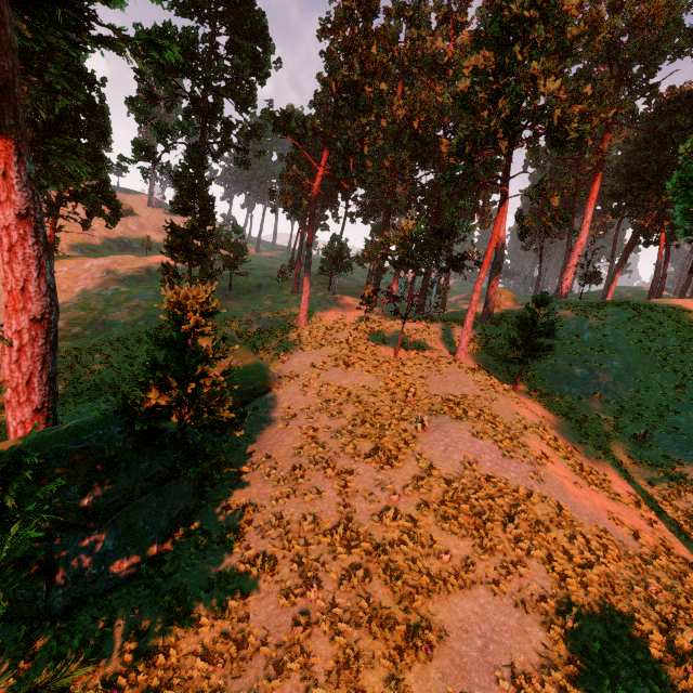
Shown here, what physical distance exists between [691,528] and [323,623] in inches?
617

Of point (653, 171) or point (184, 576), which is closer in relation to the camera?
point (184, 576)

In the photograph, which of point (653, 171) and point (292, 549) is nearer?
point (292, 549)

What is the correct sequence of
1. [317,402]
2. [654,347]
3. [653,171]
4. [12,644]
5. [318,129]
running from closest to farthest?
[12,644]
[317,402]
[654,347]
[318,129]
[653,171]

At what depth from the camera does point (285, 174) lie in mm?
32906

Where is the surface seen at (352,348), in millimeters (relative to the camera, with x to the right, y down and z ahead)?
(417, 114, 24234)

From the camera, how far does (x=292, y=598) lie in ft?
31.8

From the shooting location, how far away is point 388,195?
40.2 m

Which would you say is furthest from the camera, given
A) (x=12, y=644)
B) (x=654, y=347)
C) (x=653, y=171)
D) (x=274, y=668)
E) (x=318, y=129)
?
(x=653, y=171)

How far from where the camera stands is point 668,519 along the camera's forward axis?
14.6 metres

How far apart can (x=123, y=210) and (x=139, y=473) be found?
242 ft

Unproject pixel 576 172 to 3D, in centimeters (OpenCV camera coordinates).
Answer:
(3955, -2987, 5956)

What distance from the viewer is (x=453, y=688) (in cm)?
815

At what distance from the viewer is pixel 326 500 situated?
12508mm

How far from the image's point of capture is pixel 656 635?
916 cm

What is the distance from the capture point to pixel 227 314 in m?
39.0

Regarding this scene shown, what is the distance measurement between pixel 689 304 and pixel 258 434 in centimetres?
3690

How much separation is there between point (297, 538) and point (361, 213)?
58.0 m

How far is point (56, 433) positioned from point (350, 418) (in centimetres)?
1096

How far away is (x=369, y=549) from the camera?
10.7m

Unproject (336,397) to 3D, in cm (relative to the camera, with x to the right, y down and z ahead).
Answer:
(-55, 273, 1836)

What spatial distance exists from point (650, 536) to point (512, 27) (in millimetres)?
25270

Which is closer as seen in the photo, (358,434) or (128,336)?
(358,434)
